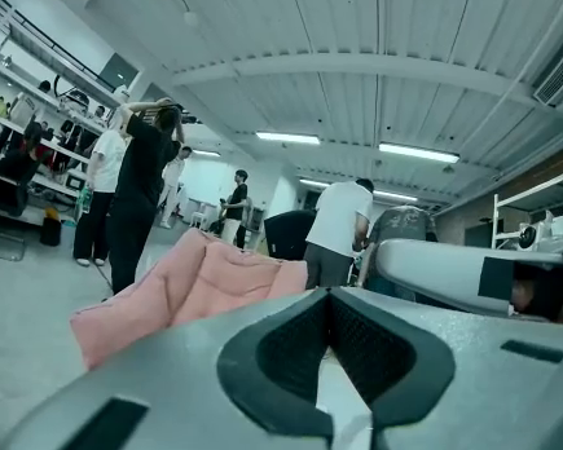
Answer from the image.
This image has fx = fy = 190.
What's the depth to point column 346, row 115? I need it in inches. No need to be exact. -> 106 in
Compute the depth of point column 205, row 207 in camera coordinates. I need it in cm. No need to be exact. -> 586 cm
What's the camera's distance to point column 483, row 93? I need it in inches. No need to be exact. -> 46 in
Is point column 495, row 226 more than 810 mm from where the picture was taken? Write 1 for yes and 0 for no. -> 1
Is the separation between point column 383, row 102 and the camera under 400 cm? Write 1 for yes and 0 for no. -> 1
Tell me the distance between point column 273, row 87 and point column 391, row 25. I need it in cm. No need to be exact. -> 191 cm
